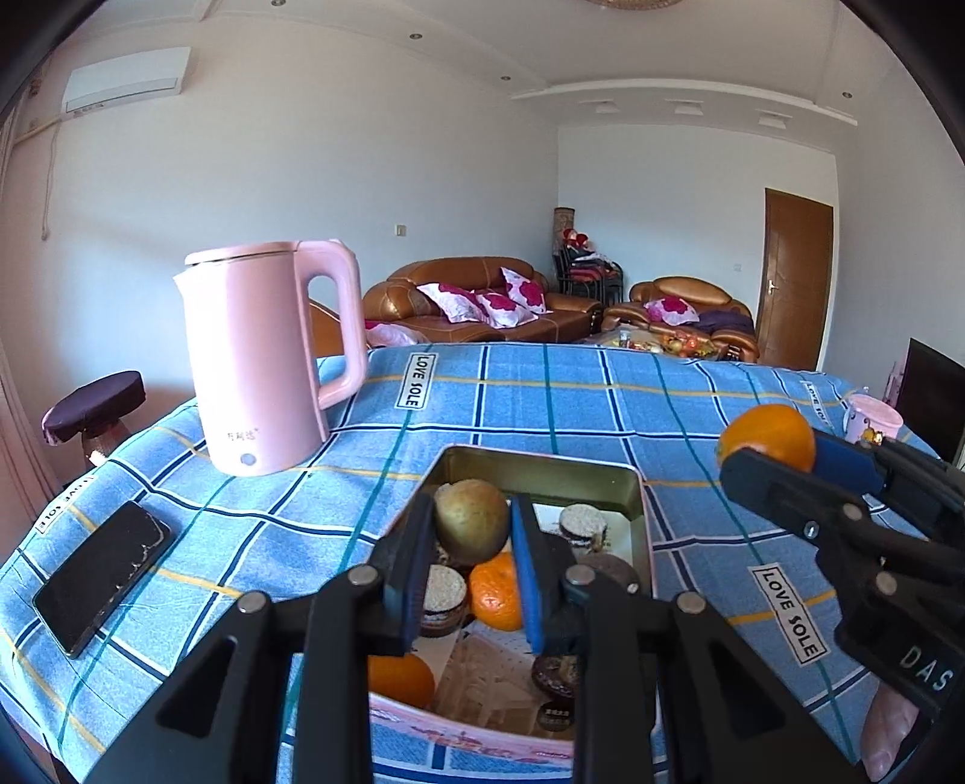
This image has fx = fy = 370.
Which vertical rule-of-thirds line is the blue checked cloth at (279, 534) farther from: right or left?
right

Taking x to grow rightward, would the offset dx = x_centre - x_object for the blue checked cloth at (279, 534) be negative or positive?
positive

